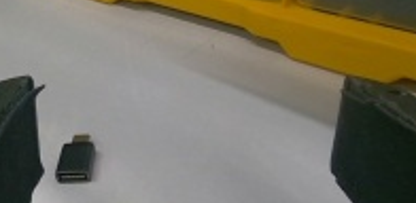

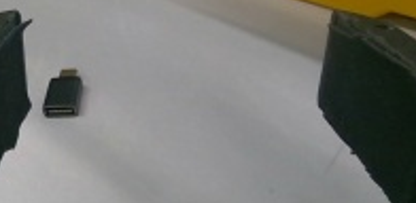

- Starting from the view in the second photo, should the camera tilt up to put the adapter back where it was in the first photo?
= yes
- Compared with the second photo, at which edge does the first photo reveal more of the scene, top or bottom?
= top
